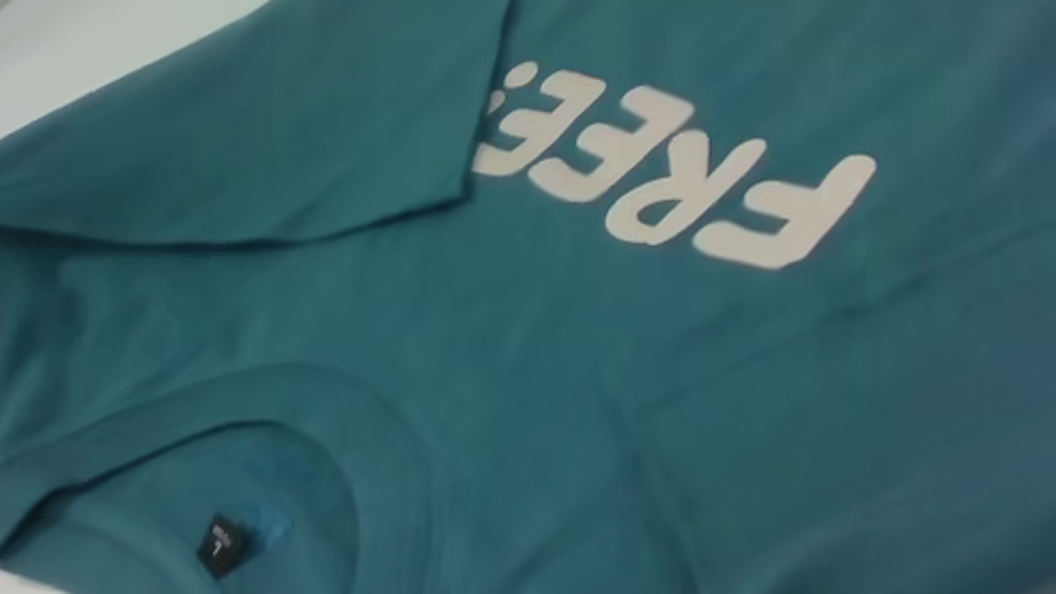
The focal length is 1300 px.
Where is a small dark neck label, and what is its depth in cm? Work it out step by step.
Pixel: (220, 539)
Opposite edges: (212, 572), (236, 524)
Size in pixels = √((236 − 212)² + (572 − 524)²) = 54 px
Real size ≈ 1.5 cm
Depth = focal length × real size / size in pixels = 1300 × 1.5 / 54 = 36.1 cm
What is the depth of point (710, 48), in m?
0.45
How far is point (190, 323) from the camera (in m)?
0.48
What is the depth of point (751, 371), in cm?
33.4
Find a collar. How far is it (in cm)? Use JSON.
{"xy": [327, 437], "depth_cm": 39.9}
